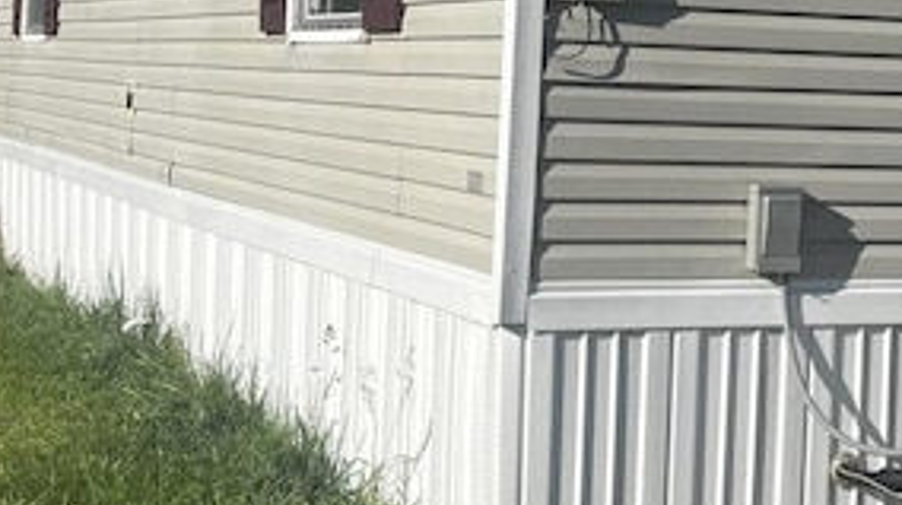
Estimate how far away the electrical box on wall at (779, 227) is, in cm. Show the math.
Endpoints: (780, 185), (774, 282)
True span: about 27.0 cm
Apparent span = sqrt((780 - 774)^2 + (282 - 185)^2) = 97 px
Focal length: about 2030 px
Distance = focal length * true span / apparent span = 2030 * 27.0 / 97 = 565.1 cm
